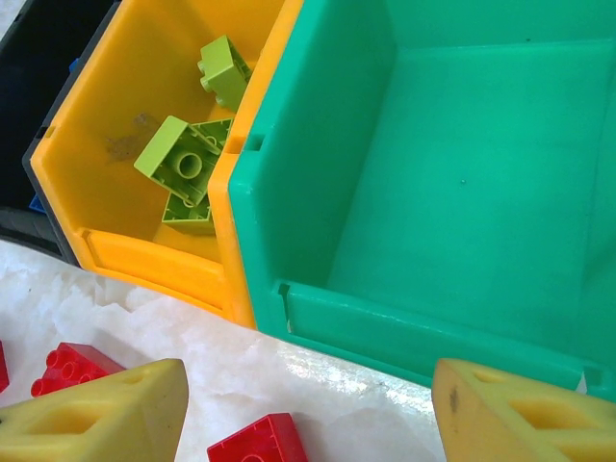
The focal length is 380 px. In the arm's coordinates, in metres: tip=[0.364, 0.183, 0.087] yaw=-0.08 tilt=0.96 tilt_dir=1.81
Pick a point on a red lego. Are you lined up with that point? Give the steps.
Red lego: at (260, 445)
Spot straight below the gripper: (384, 391)
Error right in the picture ≈ -0.046 m
Error up in the picture ≈ -0.020 m
Picture right, in the arm's axes = (cos(yaw), sin(yaw)) = (cos(-0.08), sin(-0.08)) = (0.997, -0.080)
Picture up, in the arm's axes = (-sin(yaw), cos(yaw)) = (0.080, 0.997)
Move = error right × picture right + error up × picture up = -0.046 × (0.997, -0.080) + (-0.020) × (0.080, 0.997) = (-0.047, -0.016) m
New position = tip + move = (0.364, 0.183) + (-0.047, -0.016) = (0.317, 0.167) m
Length of the move = √((-0.047)² + (-0.016)²) = 0.050 m
Lined up (within 0.02 m)? 0.050 ≥ 0.02, so no
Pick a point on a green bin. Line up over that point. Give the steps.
Green bin: at (414, 327)
Spot straight below the gripper: (384, 391)
Error right in the picture ≈ 0.022 m
Error up in the picture ≈ 0.016 m
Picture right, in the arm's axes = (cos(yaw), sin(yaw)) = (cos(-0.08), sin(-0.08)) = (0.997, -0.080)
Picture up, in the arm's axes = (-sin(yaw), cos(yaw)) = (0.080, 0.997)
Move = error right × picture right + error up × picture up = 0.022 × (0.997, -0.080) + 0.016 × (0.080, 0.997) = (0.023, 0.014) m
New position = tip + move = (0.364, 0.183) + (0.023, 0.014) = (0.387, 0.197) m
Length of the move = √(0.023² + 0.014²) = 0.027 m
Lined up before the move (within 0.02 m)? 0.027 ≥ 0.02, so no
